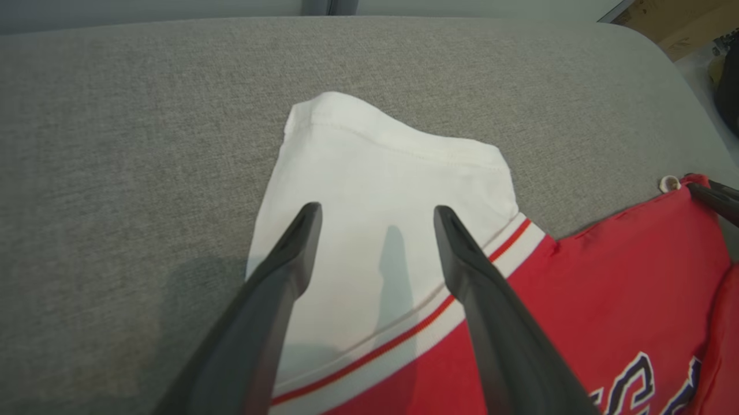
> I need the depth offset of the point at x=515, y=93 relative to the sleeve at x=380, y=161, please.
I'd say 5.4cm.
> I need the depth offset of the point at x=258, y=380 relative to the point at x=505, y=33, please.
I'd say -16.3cm.
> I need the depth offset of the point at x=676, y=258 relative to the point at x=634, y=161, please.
I'd say -3.7cm.
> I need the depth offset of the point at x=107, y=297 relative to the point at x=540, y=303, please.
I'd say -4.9cm.
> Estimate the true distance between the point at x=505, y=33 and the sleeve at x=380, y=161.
17.7cm or so.
